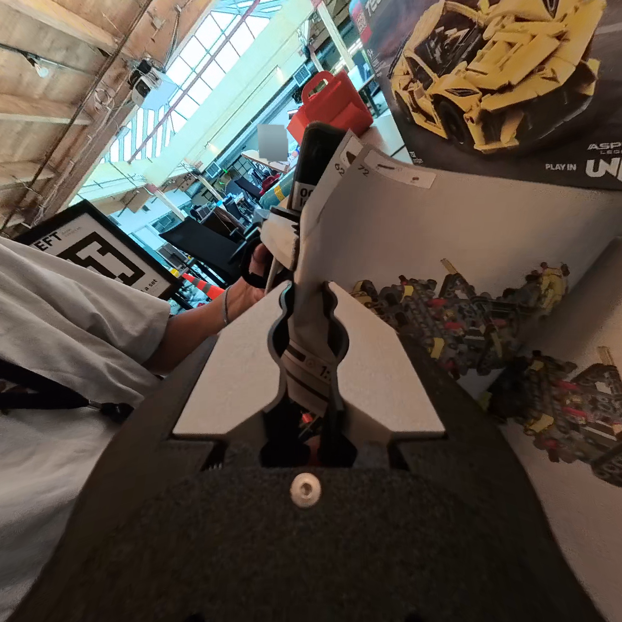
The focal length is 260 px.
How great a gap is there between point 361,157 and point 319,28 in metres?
7.12

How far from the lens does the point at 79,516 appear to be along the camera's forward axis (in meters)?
0.05

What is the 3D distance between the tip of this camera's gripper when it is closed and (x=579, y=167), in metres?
0.26

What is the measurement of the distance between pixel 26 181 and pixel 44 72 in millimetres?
1833

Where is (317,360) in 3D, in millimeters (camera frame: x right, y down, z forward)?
(4, 29, 152)

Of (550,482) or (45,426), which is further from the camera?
(45,426)

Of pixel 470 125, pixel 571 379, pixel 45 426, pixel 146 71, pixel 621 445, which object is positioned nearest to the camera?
pixel 621 445

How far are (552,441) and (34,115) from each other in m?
5.55

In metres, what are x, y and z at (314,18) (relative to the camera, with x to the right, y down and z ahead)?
(0.070, -5.480, 4.886)

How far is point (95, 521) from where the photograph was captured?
49 mm

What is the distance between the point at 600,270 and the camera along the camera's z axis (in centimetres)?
17.3

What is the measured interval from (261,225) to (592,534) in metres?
0.24

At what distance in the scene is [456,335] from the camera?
14.9 centimetres

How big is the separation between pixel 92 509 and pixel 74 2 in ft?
17.38

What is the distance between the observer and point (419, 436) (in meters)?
0.06

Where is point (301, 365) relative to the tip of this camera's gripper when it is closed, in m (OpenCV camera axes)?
(-0.005, 0.047, 0.003)

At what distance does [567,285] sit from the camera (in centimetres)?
16.3

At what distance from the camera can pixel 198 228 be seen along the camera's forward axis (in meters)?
1.63

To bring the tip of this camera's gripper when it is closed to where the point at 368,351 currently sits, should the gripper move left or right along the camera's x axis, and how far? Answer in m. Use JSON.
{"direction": "right", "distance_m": 0.020}

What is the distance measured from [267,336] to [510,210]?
0.17 meters

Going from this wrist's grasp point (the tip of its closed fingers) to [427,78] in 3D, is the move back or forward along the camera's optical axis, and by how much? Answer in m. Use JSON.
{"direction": "forward", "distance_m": 0.163}

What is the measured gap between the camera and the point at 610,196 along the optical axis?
0.586 ft

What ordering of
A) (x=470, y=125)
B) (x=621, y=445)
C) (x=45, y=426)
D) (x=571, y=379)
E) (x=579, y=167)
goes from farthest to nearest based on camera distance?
(x=470, y=125) → (x=45, y=426) → (x=579, y=167) → (x=571, y=379) → (x=621, y=445)

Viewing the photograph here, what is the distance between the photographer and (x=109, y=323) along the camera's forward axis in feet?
1.24

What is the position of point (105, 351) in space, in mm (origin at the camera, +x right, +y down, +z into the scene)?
(-281, 55, 356)

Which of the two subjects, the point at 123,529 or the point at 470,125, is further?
the point at 470,125

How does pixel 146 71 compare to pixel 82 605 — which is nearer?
pixel 82 605
